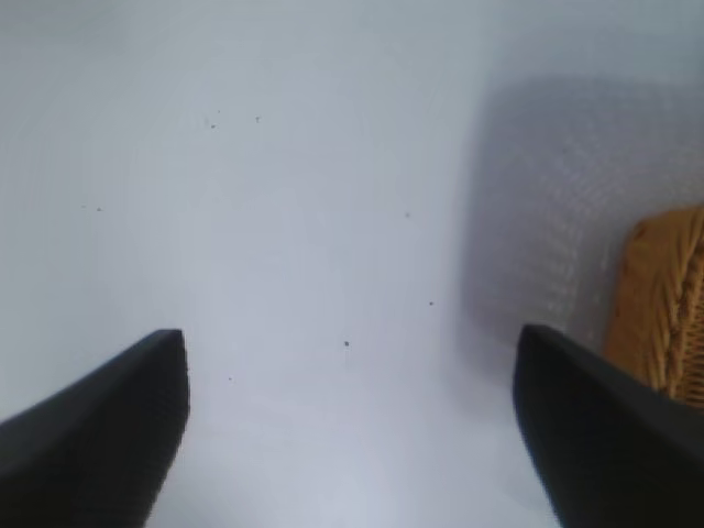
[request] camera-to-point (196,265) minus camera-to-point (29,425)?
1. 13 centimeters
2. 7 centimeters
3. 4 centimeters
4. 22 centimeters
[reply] 4.
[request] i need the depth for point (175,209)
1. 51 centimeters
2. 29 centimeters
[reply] 2.
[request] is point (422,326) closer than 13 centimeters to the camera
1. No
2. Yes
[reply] 1.
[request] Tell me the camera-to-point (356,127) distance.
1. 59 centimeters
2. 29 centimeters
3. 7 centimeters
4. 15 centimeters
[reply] 2.
